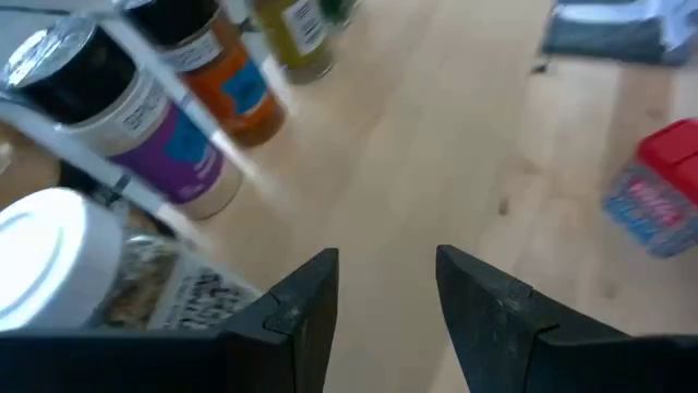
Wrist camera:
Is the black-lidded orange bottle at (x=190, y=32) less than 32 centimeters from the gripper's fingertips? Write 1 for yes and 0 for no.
1

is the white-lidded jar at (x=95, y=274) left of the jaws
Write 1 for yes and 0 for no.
1

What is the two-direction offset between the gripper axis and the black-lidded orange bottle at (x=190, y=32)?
left: 9.0 centimeters, up: 7.4 centimeters

